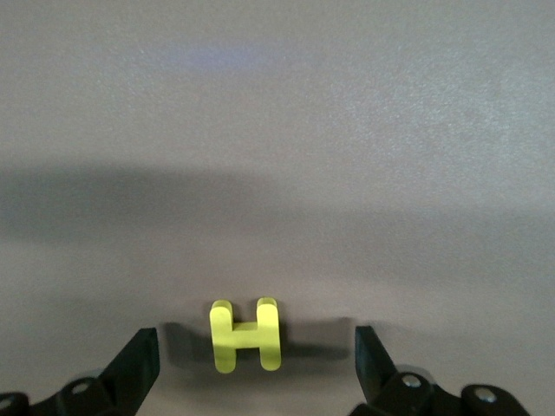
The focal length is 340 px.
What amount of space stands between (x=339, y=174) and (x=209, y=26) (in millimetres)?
80

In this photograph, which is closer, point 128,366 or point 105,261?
point 128,366

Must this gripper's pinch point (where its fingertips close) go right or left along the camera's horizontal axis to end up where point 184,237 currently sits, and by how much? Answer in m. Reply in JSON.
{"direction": "left", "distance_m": 0.031}

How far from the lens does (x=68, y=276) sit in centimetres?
14.9

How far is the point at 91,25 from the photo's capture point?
0.13 m

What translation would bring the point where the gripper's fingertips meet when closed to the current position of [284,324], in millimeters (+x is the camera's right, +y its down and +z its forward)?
(13, -7, -12)

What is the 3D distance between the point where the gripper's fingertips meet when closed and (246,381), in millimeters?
23

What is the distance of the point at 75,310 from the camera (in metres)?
0.15

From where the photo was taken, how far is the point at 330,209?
144mm

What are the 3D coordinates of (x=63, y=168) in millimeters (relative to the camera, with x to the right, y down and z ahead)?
(-92, -17, 142)

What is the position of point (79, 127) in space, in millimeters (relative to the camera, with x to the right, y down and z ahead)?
(-84, -34, 139)

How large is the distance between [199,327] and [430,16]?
164 millimetres

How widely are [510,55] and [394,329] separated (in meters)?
0.13

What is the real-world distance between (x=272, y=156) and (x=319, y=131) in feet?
0.07

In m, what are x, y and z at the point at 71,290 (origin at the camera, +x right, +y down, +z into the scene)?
(-0.094, 0.037, 0.150)

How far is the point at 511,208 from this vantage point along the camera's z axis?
14.4 centimetres

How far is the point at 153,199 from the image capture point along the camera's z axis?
0.14 m

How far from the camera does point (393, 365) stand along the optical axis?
0.12 m

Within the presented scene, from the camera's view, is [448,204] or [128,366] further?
[448,204]

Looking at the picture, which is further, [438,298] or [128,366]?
[438,298]

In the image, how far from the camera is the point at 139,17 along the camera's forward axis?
0.13m

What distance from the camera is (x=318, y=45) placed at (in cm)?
13.5

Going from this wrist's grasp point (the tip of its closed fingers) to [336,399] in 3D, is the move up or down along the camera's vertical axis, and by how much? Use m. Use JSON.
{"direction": "down", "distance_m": 0.031}

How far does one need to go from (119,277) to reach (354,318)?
0.11 meters

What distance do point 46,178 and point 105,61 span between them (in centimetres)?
5.6
